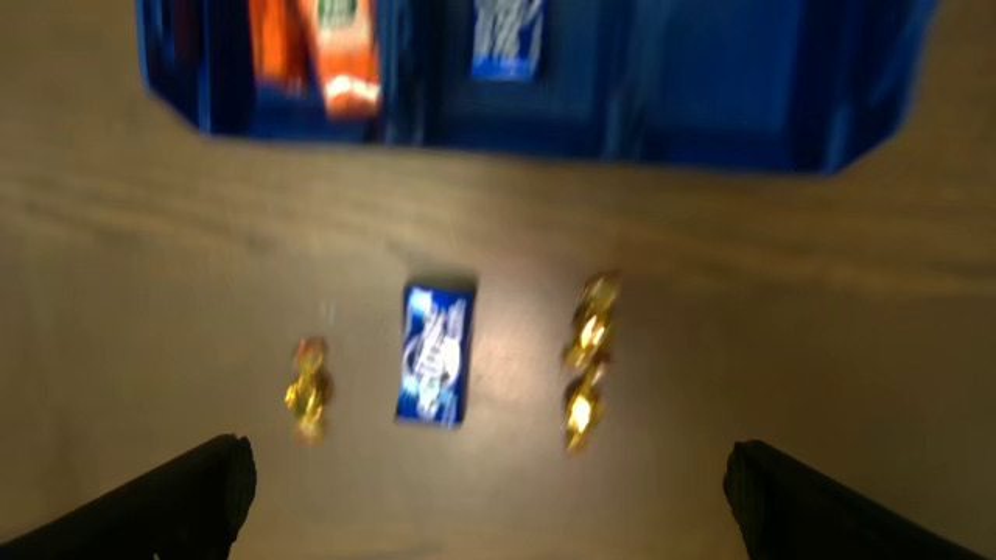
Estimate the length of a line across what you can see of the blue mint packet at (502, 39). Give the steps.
True size ≈ 3.3 cm
Edges: (474, 39), (541, 41)
Size in pixels = √((541 - 474)² + (41 - 39)²) = 67 px
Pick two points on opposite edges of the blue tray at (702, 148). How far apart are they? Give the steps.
True size ≈ 30.0 cm
Edges: (148, 86), (912, 86)
Size in pixels = 912 - 148 = 764 px
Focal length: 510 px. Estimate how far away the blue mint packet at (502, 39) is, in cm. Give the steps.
Distance from the camera = focal length × true size / size in pixels = 510 × 3.3 / 67 = 25.1 cm
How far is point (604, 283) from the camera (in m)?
0.29
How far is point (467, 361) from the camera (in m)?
0.29
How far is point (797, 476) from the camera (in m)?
0.08
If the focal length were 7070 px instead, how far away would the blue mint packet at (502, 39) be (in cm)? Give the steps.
Distance from the camera = focal length × true size / size in pixels = 7070 × 3.3 / 67 = 348.2 cm
